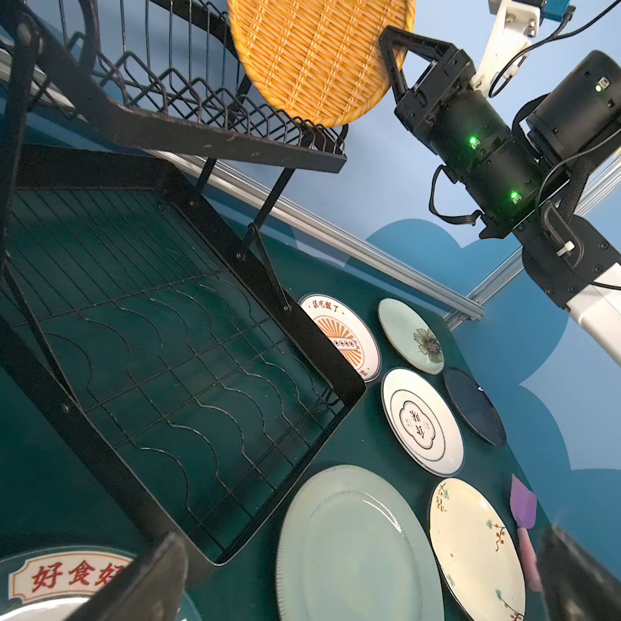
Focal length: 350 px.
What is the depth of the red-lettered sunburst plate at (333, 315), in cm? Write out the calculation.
Real span ≈ 17.1 cm
Edges: (315, 294), (379, 369)
Span in the image = √((379 - 315)² + (369 - 294)²) = 99 px
Depth = focal length · real span / span in the image = 350 · 17.1 / 99 = 60.5 cm
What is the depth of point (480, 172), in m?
0.30
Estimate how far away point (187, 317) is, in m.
0.41
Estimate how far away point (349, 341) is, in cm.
61.0
